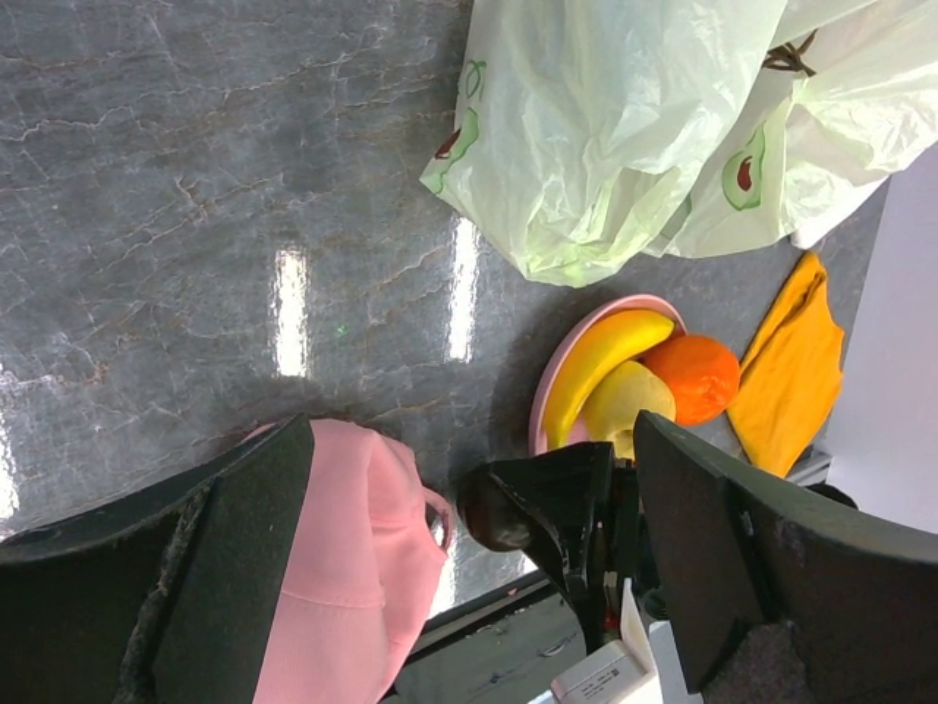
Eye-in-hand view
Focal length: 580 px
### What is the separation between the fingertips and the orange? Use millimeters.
378

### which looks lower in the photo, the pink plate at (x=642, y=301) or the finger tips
the finger tips

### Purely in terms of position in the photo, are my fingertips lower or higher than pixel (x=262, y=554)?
higher

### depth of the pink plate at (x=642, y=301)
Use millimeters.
468

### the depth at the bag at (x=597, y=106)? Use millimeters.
282

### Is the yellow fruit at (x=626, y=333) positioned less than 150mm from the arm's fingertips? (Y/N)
N

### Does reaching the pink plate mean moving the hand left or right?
right

